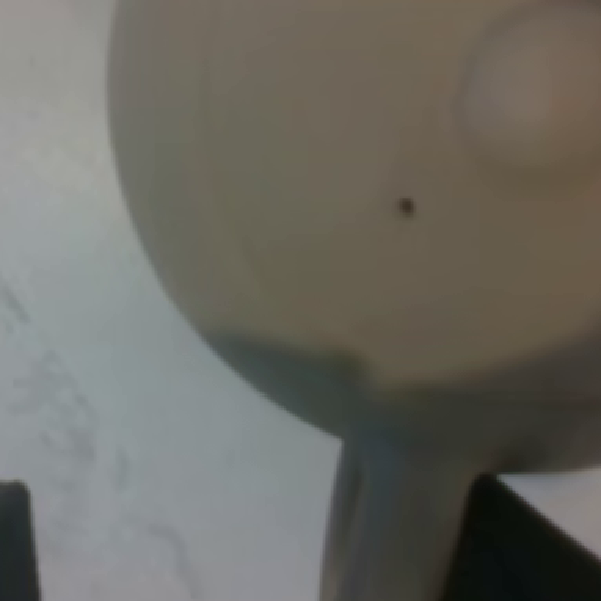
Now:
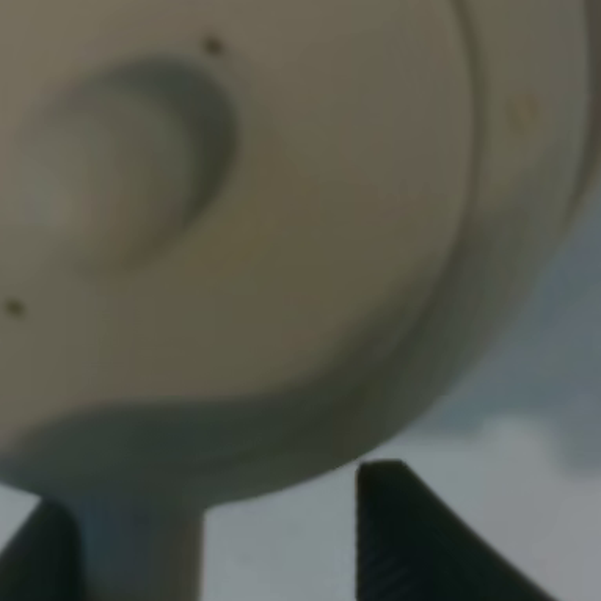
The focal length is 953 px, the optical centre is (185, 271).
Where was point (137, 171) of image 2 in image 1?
[490, 130]
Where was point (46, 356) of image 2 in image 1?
[370, 298]
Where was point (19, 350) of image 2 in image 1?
[345, 289]
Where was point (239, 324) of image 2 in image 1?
[569, 288]
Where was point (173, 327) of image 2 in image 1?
[500, 283]
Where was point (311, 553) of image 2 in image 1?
hidden
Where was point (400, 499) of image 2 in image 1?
on the gripper
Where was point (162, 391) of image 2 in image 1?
[479, 345]
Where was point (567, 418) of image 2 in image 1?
out of view
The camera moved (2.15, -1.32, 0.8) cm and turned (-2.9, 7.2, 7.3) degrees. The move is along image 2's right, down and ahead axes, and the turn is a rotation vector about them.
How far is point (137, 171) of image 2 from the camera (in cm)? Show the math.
Match in image 1: (490, 130)
Lens distortion: small
Corrected for the turn = (490, 130) rotated by (2.9, -7.2, -7.3) degrees = (342, 56)
Shift in x = 342 - 137 = 205 px
Pixels from centre = 342 - 185 = 157 px
Depth = (focal length * move right - pixels from centre * move ahead) / shift = (953 * 2.15 - 157 * 0.8) / 205 = (2048.95 - 125.6) / 205 = 1923.35 / 205 = 9.4 cm
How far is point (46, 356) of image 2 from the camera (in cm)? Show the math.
Match in image 1: (370, 298)
Lens distortion: small
Corrected for the turn = (370, 298) rotated by (2.9, -7.2, -7.3) degrees = (247, 234)
Shift in x = 247 - 46 = 201 px
Pixels from centre = 247 - 185 = 62 px
Depth = (focal length * move right - pixels from centre * move ahead) / shift = (953 * 2.15 - 62 * 0.8) / 201 = (2048.95 - 49.6) / 201 = 1999.35 / 201 = 9.9 cm
